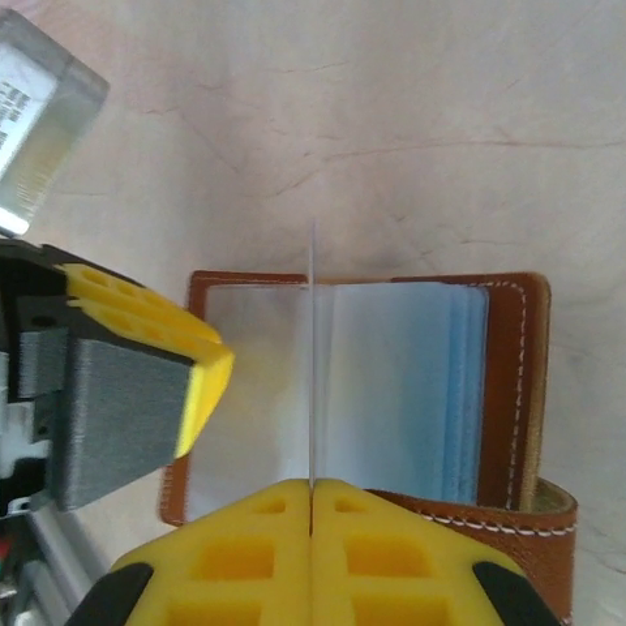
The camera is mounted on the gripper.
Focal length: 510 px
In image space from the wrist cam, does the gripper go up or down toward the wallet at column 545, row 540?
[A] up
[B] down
[B]

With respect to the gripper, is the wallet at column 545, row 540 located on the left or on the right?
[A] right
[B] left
[A]

